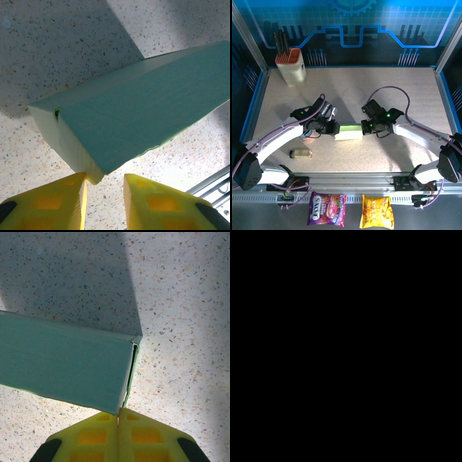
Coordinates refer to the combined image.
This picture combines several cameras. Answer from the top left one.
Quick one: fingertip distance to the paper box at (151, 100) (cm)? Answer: 4.9cm
